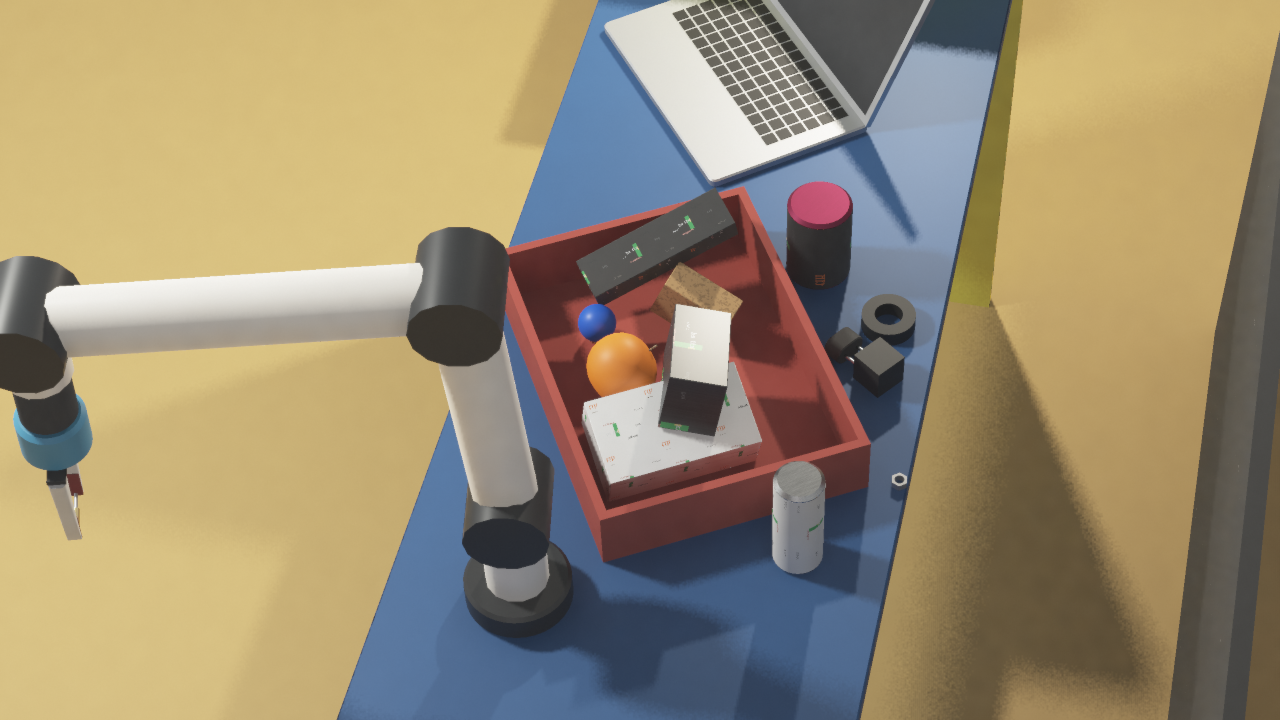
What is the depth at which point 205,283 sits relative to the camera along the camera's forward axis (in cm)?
228.8

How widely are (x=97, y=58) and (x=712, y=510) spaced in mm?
1920

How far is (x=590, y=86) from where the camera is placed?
10.285 feet

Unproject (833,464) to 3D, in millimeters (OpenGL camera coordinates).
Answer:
(205, -110, -2672)

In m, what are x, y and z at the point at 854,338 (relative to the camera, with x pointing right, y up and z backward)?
(0.240, 0.024, -2.823)

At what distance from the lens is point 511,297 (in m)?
2.821

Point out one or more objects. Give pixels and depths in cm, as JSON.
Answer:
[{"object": "block", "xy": [878, 367], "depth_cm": 277.8}, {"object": "plug", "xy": [843, 345], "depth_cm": 281.7}]

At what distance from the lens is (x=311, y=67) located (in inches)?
163.41

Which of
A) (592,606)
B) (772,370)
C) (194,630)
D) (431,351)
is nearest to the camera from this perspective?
(431,351)

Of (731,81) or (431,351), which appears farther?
(731,81)

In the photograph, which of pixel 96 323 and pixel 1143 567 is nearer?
pixel 96 323

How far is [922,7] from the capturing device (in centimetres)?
295.8

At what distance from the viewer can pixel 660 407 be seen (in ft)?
8.832

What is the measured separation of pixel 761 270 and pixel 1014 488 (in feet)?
2.664

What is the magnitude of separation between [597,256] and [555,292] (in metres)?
0.118

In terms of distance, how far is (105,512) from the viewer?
357.8 cm

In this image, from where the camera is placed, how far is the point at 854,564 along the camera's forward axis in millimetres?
2658

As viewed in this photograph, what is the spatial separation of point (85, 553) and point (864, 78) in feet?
4.274
